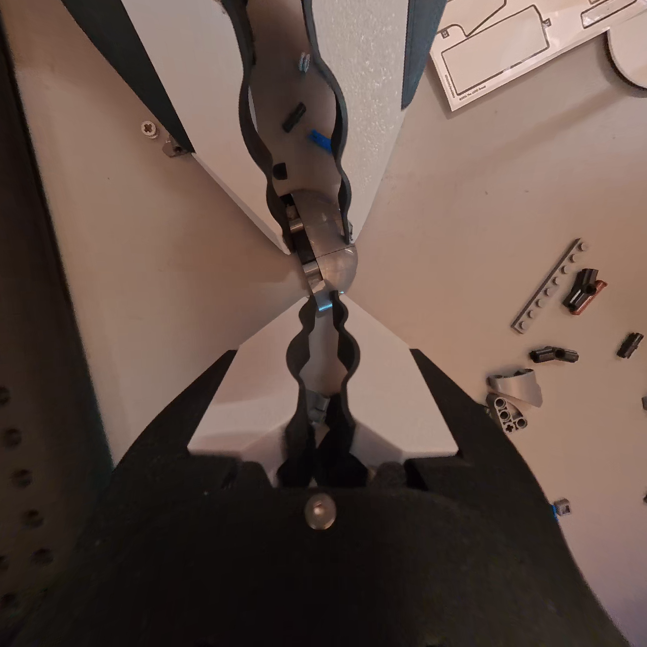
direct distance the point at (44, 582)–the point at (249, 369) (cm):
18.1
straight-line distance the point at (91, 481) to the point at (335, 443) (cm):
13.7
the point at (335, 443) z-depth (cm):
16.4
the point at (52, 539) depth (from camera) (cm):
14.1
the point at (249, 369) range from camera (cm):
8.6
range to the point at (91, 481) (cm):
15.0
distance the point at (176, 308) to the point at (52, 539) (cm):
13.4
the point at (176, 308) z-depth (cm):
15.7
